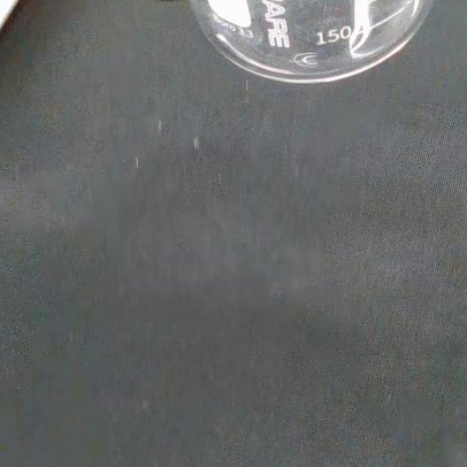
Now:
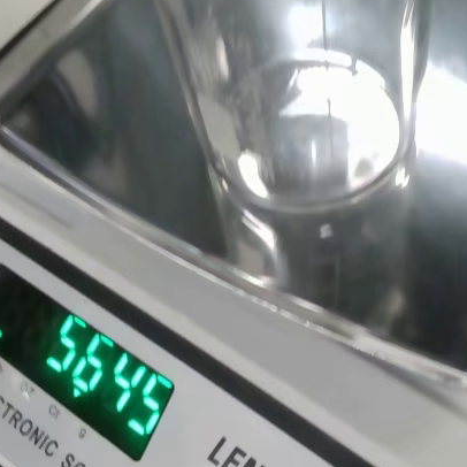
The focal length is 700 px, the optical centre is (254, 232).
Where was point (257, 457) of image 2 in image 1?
out of view
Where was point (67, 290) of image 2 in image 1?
out of view
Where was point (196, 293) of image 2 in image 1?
out of view
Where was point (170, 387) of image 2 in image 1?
out of view
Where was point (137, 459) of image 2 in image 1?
out of view
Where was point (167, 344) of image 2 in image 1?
out of view
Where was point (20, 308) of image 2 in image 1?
out of view
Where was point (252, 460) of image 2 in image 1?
out of view
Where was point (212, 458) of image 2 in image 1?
out of view
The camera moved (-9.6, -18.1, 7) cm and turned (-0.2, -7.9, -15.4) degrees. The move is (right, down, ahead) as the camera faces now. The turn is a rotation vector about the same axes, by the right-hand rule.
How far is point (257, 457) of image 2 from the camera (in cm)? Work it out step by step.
Same point in image 1: out of view, so can't triangulate
Depth by eye ~ 18.8 cm
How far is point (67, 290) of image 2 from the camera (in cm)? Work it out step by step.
Same point in image 1: out of view, so can't triangulate
Depth by eye ~ 21.8 cm
